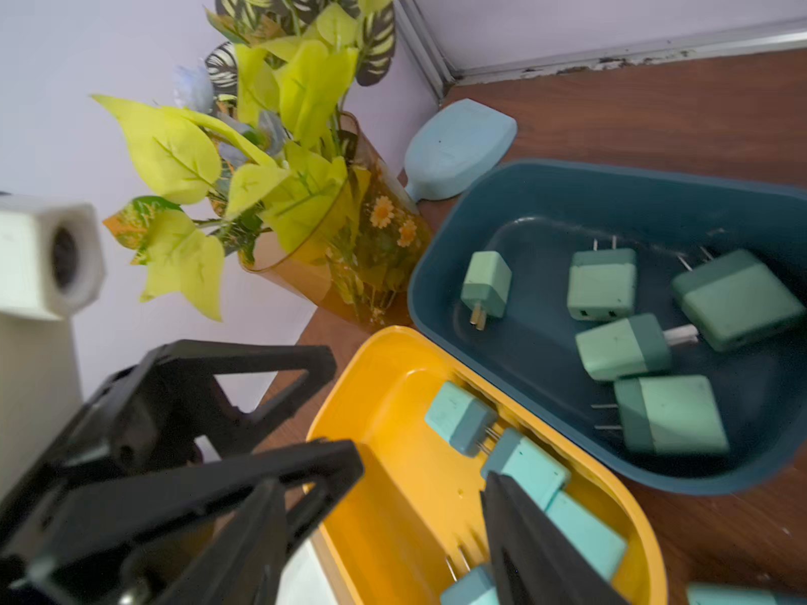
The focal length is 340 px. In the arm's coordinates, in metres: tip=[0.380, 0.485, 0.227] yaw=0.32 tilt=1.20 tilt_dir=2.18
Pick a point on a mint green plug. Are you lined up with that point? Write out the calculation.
Mint green plug: pixel (733, 297)
Where the gripper would land, going straight down: (560, 544)
Gap right in the image ≈ 0.138 m
Gap up in the image ≈ 0.109 m
Image right, in the arm's axes = (cos(yaw), sin(yaw)) = (cos(0.32), sin(0.32)) = (0.949, 0.315)
Image up, in the arm's axes = (-sin(yaw), cos(yaw)) = (-0.315, 0.949)
Move = gap right × image right + gap up × image up = 0.138 × (0.949, 0.315) + 0.109 × (-0.315, 0.949) = (0.097, 0.147) m
New position = tip + move = (0.380, 0.485) + (0.097, 0.147) = (0.477, 0.632) m
Distance to move = √(0.097² + 0.147²) = 0.176 m
Lined up (within 0.02 m)? 0.176 ≥ 0.02, so no
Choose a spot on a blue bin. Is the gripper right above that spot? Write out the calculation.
Blue bin: pixel (534, 213)
Where the gripper would land, going straight down: (560, 544)
Gap right in the image ≈ 0.059 m, ignoring height (the point only appears left of the landing spot because of the viewpoint)
Gap up in the image ≈ 0.244 m
Image right, in the arm's axes = (cos(yaw), sin(yaw)) = (cos(0.32), sin(0.32)) = (0.949, 0.315)
Image up, in the arm's axes = (-sin(yaw), cos(yaw)) = (-0.315, 0.949)
Move = gap right × image right + gap up × image up = 0.059 × (0.949, 0.315) + 0.244 × (-0.315, 0.949) = (-0.021, 0.250) m
New position = tip + move = (0.380, 0.485) + (-0.021, 0.250) = (0.359, 0.735) m
Distance to move = √((-0.021)² + 0.250²) = 0.251 m
Lined up (within 0.02 m)? 0.251 ≥ 0.02, so no
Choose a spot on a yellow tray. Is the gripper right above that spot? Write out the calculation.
Yellow tray: pixel (403, 522)
Where the gripper would land, going straight down: (560, 544)
Gap right in the image ≈ -0.119 m
Gap up in the image ≈ 0.018 m
Image right, in the arm's axes = (cos(yaw), sin(yaw)) = (cos(0.32), sin(0.32)) = (0.949, 0.315)
Image up, in the arm's axes = (-sin(yaw), cos(yaw)) = (-0.315, 0.949)
Move = gap right × image right + gap up × image up = -0.119 × (0.949, 0.315) + 0.018 × (-0.315, 0.949) = (-0.119, -0.020) m
New position = tip + move = (0.380, 0.485) + (-0.119, -0.020) = (0.261, 0.465) m
Distance to move = √((-0.119)² + (-0.020)²) = 0.121 m
Lined up (within 0.02 m)? 0.121 ≥ 0.02, so no
